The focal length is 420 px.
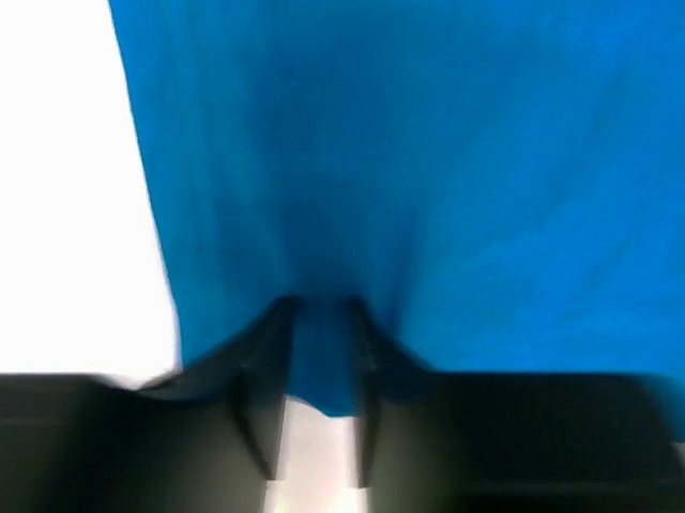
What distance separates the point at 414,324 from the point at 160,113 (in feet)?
0.348

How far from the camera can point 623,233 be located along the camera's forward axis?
4.88 inches

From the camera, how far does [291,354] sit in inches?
6.16

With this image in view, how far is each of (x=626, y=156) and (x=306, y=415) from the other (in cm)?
15.1

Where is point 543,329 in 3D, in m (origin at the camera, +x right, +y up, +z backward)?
(0.074, -0.025, -0.149)

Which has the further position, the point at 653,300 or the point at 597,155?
the point at 653,300

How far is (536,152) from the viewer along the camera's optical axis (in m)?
0.113

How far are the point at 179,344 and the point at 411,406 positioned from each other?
141 mm

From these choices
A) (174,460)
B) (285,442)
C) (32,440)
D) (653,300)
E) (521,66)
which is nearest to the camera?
(32,440)

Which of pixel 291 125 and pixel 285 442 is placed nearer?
pixel 291 125

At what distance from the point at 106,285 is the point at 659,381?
207 millimetres

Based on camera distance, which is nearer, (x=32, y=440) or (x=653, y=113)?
(x=32, y=440)

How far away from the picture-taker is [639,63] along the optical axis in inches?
3.86

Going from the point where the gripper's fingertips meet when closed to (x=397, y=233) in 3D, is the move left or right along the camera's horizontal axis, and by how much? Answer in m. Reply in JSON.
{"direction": "right", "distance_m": 0.025}

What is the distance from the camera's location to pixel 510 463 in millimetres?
30

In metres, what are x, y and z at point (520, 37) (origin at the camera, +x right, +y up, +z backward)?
(0.044, 0.052, -0.097)

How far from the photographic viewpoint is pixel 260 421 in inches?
3.49

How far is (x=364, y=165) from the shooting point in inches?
4.69

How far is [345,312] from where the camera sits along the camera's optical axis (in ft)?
0.490

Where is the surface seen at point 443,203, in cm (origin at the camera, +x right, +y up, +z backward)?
(3.2, 1.7, -12.4)

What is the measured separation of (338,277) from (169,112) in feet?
0.234

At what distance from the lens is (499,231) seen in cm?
12.8

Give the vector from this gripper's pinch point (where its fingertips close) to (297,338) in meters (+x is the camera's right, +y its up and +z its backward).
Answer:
(-0.009, -0.012, -0.008)

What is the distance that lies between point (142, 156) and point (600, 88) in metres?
0.124

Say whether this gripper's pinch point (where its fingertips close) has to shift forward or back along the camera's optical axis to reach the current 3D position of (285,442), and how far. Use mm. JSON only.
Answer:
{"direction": "forward", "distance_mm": 51}

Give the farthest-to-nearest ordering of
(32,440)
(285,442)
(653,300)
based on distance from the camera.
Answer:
1. (285,442)
2. (653,300)
3. (32,440)

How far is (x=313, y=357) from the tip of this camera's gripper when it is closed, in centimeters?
2.4
